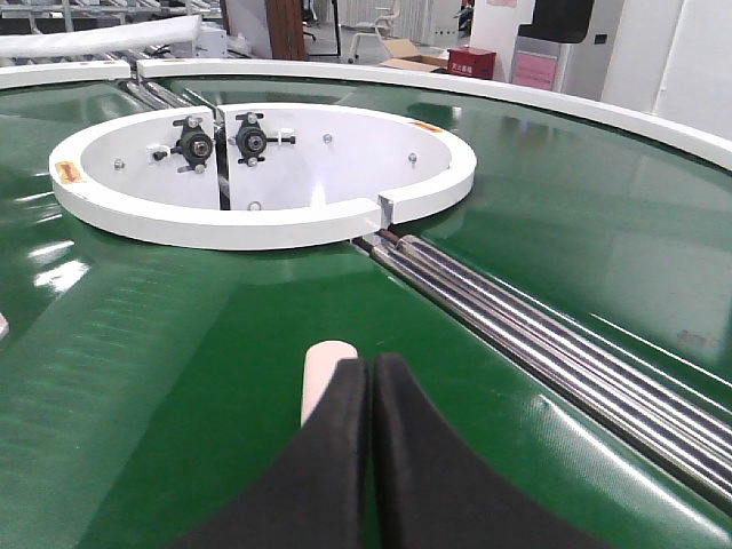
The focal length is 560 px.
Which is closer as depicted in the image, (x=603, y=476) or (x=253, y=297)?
(x=603, y=476)

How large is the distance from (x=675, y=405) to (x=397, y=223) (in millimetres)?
399

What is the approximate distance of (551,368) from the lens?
49.8 cm

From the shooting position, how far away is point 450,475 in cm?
7.4

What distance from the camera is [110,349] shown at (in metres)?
0.487

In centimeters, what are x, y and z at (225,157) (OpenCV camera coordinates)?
(-27.7, -19.3, 112.8)

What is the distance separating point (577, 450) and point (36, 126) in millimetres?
1059

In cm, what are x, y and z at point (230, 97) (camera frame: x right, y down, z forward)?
(-33.0, -38.3, 139.1)

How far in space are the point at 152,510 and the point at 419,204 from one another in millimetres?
498

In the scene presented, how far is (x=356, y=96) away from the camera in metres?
1.495

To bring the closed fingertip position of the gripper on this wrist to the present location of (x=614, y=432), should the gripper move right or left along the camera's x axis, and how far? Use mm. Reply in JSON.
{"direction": "right", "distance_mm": 189}

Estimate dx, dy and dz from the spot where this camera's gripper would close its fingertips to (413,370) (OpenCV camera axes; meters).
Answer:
(0.041, 0.070, 0.367)

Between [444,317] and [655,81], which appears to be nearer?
[444,317]

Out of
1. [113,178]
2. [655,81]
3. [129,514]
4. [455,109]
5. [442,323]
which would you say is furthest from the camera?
[655,81]

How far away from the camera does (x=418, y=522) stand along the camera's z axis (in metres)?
0.064

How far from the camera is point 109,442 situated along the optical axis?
0.398m

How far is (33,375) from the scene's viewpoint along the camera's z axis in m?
0.452

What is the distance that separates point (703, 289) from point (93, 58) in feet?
6.043

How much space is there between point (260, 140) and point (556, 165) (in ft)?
1.874

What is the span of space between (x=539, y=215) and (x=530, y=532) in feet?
2.617

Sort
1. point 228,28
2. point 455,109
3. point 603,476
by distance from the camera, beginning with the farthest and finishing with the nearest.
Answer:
1. point 228,28
2. point 455,109
3. point 603,476

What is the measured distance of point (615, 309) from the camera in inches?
23.59

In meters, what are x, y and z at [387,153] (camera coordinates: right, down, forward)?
(0.043, -0.199, 1.121)

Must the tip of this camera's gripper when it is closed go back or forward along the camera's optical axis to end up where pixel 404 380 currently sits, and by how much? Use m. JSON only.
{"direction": "back", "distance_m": 0.017}

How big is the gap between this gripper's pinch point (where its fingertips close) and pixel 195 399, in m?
0.355

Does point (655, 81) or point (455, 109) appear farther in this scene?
point (655, 81)

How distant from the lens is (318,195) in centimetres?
118.5
